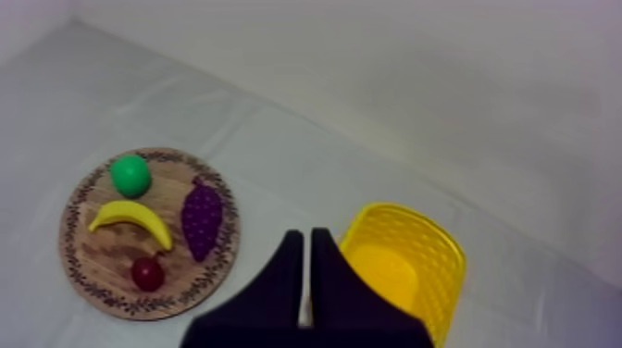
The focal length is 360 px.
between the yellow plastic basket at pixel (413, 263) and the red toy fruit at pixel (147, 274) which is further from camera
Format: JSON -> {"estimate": "yellow plastic basket"}
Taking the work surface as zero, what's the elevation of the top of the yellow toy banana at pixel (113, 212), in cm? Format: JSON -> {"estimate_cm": 3.5}
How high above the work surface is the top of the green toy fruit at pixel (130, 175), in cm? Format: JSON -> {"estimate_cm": 5.4}
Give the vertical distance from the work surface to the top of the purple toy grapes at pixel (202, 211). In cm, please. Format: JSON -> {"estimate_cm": 5.4}
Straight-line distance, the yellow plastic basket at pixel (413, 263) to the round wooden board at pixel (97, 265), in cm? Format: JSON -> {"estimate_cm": 50.2}
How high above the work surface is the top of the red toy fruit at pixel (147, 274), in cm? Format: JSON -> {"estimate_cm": 4.4}
